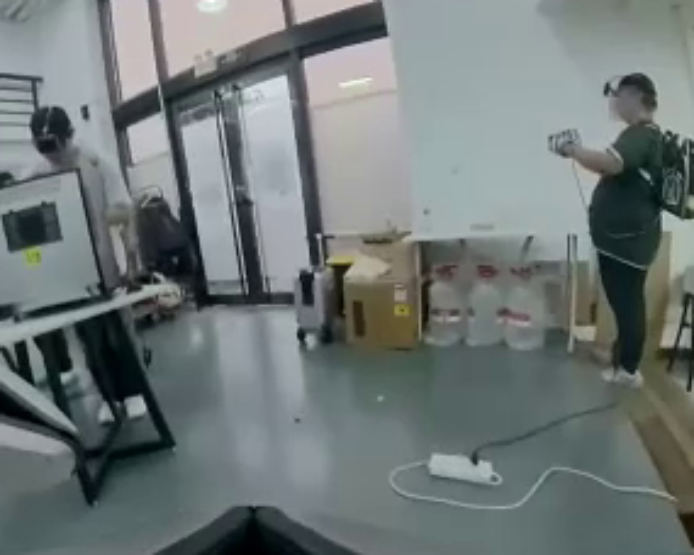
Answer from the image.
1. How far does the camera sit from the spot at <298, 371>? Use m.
2.33
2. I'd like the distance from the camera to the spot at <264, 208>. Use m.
3.83
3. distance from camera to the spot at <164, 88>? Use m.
3.76
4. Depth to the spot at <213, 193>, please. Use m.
3.95
